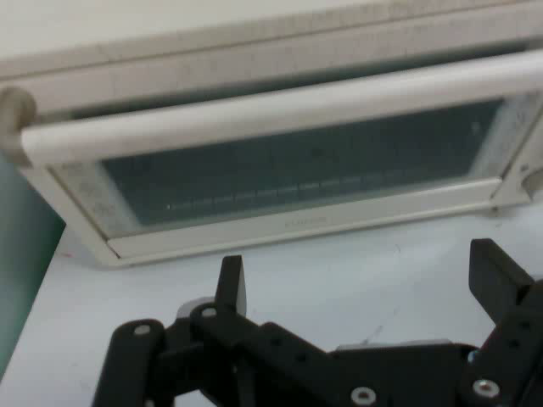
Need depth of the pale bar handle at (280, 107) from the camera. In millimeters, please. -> 291 mm
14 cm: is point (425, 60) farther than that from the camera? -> Yes
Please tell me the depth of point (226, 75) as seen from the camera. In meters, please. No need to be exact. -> 0.32 m
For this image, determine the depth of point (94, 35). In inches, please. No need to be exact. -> 12 in
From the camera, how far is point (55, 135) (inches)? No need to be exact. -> 11 in
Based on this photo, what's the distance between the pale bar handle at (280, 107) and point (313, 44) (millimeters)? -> 51 mm
